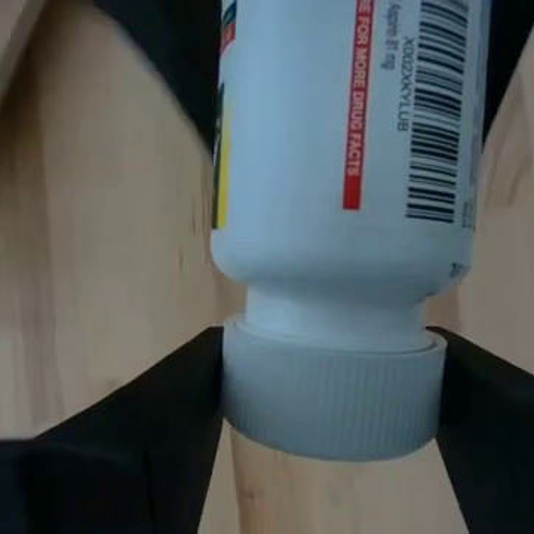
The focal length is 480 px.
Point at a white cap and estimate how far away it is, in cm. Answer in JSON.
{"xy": [331, 405], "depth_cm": 7.9}
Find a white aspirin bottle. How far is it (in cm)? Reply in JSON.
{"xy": [347, 153], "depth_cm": 7.4}
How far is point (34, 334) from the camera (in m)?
0.315
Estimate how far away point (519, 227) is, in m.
0.259
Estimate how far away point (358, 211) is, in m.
0.074
